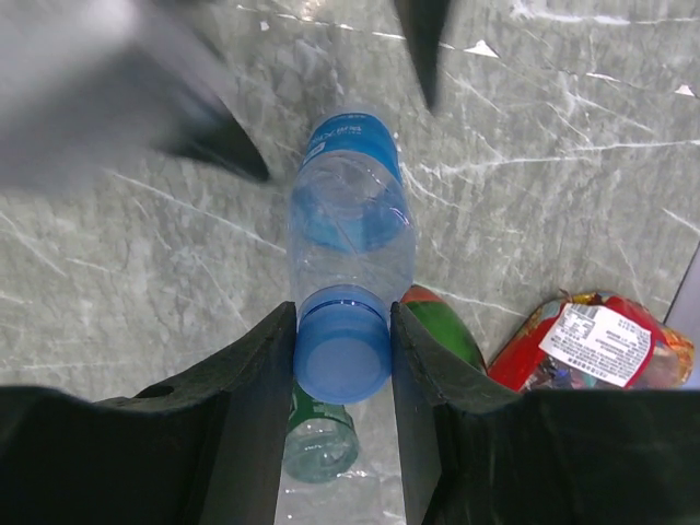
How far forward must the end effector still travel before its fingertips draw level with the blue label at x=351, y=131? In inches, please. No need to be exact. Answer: 5
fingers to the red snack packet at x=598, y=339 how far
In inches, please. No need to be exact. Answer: 13
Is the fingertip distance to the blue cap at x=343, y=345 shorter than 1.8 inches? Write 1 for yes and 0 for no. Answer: 1
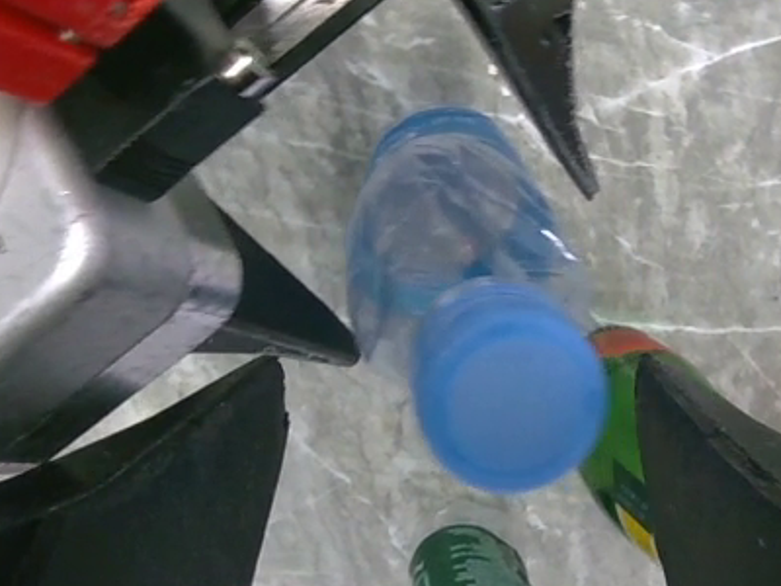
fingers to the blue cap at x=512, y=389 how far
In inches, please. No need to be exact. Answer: 1
